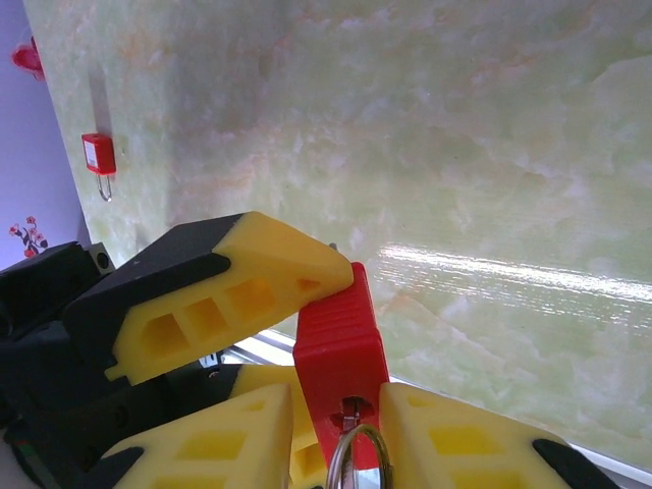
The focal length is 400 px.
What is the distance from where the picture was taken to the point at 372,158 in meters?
0.271

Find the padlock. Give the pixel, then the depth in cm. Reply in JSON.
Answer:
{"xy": [336, 336], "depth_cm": 9.1}

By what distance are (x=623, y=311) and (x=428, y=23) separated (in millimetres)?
188

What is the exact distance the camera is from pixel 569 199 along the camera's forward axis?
20.5 cm

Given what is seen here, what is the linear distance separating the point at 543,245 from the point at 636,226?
1.67 inches

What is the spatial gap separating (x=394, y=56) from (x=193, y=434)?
0.235m

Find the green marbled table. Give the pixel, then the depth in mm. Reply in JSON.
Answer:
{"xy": [489, 153], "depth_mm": 223}

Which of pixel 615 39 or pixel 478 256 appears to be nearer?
pixel 615 39

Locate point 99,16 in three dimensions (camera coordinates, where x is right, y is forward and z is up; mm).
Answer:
(-250, 428, 249)

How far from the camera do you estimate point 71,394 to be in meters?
0.095

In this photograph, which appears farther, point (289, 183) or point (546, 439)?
point (289, 183)

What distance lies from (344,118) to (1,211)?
634 mm

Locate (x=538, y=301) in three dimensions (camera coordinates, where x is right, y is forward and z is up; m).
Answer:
(0.123, 0.231, -0.033)

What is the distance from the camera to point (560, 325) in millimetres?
227

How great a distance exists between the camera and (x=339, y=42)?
0.259m

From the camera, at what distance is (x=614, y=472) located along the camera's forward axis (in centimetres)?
23.4

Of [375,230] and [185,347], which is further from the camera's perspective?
[375,230]

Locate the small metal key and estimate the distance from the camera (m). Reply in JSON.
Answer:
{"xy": [352, 418], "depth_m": 0.091}

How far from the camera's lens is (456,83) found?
222 mm

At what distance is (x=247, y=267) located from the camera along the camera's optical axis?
9.8 centimetres
